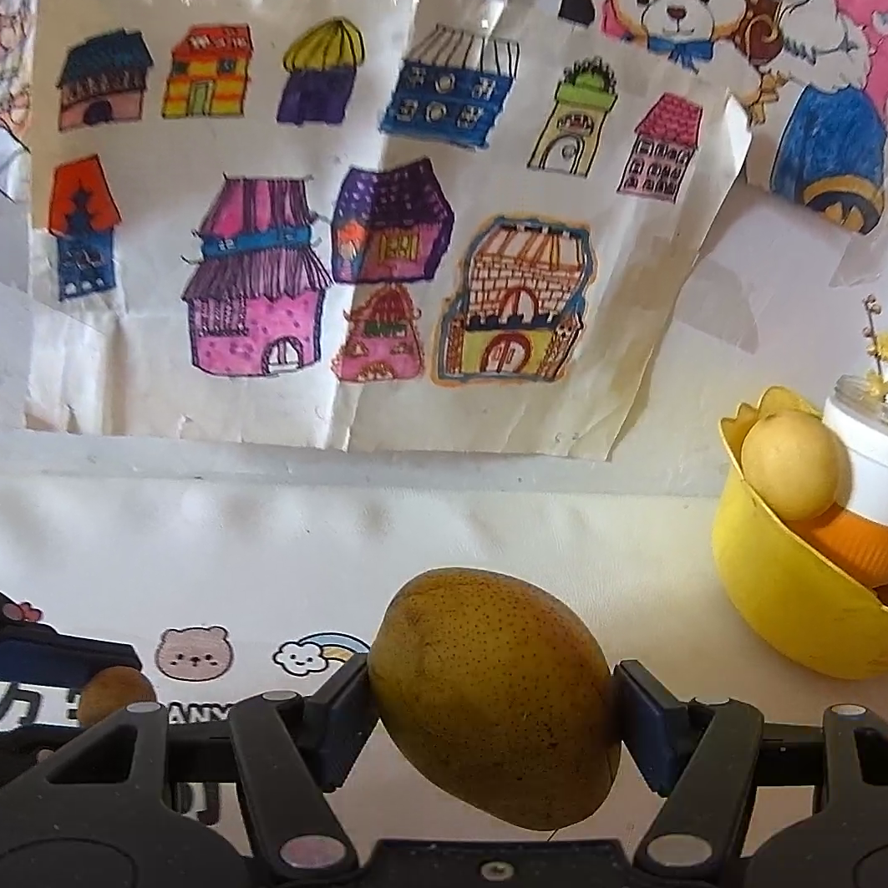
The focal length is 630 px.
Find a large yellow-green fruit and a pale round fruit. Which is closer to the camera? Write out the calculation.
Large yellow-green fruit: at (494, 697), depth ≈ 11.2 cm
Pale round fruit: at (795, 464), depth ≈ 29.0 cm
Compare the depths: 11.2 < 29.0
Answer: large yellow-green fruit
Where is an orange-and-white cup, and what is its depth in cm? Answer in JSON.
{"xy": [875, 515], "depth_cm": 30.3}
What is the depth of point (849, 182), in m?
0.31
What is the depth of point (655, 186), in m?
0.30
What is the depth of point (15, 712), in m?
0.22
